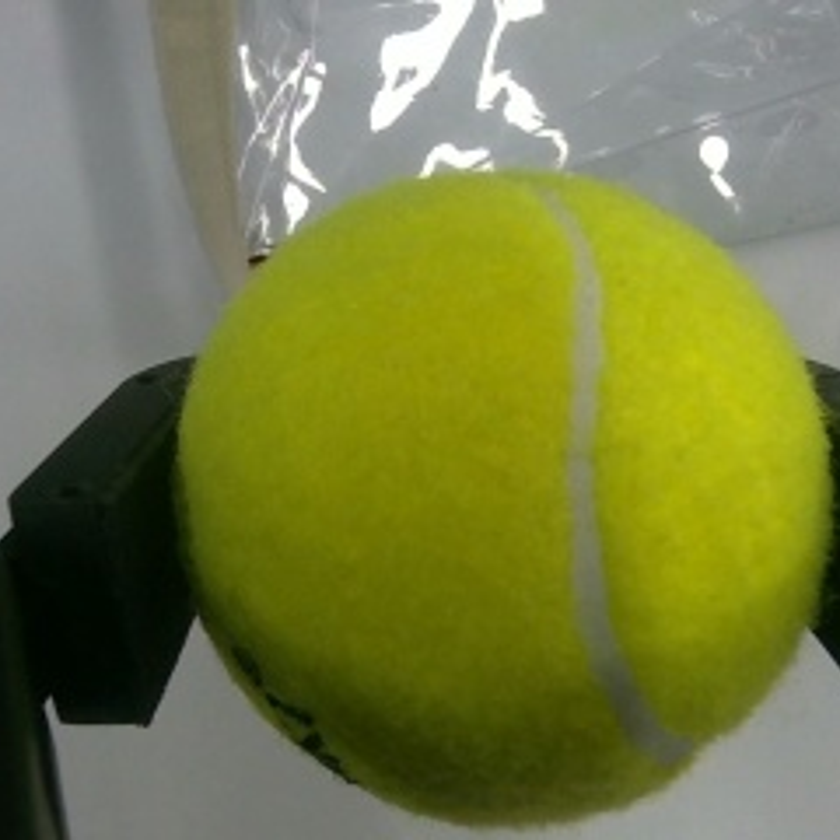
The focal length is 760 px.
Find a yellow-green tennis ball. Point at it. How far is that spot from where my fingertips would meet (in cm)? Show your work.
Where the fingertips would meet: pixel (485, 463), depth ≈ 11.2 cm
Yellow-green tennis ball: pixel (505, 453), depth ≈ 6.3 cm
Forward = object depth − fingertip depth = 6.3 − 11.2 = -4.9 cm
Right of the fingertips ≈ -0.2 cm
Down from the fingertips ≈ -0.4 cm
Straight-line distance = √(forward² + right² + down²) = √((-4.9)² + (-0.2)² + (-0.4)²) = 4.9 cm
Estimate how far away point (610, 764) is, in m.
0.065
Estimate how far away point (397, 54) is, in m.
0.248
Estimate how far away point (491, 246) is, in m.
0.071
